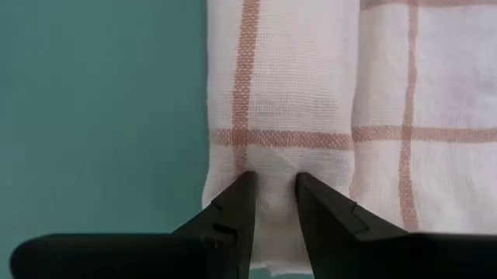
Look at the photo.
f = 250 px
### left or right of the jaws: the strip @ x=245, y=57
Going by the photo, left.

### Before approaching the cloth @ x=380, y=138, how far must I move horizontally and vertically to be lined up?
0.052 meters right and 0.015 meters up to line up with the cloth @ x=380, y=138.

